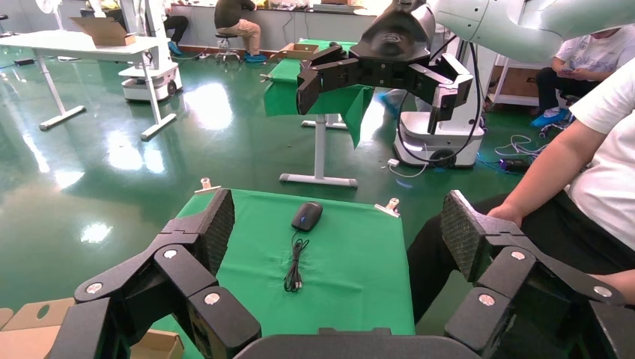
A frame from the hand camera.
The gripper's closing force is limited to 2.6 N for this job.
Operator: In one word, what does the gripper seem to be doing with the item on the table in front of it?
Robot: Grasping
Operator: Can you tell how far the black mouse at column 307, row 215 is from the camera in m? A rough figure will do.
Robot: around 0.8 meters
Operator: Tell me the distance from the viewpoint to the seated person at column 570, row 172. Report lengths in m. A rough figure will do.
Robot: around 0.7 meters
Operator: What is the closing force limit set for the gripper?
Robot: The closing force limit is 2.6 N.
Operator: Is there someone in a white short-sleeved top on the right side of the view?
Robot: Yes, there is.
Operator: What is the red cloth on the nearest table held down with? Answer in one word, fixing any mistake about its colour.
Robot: Green
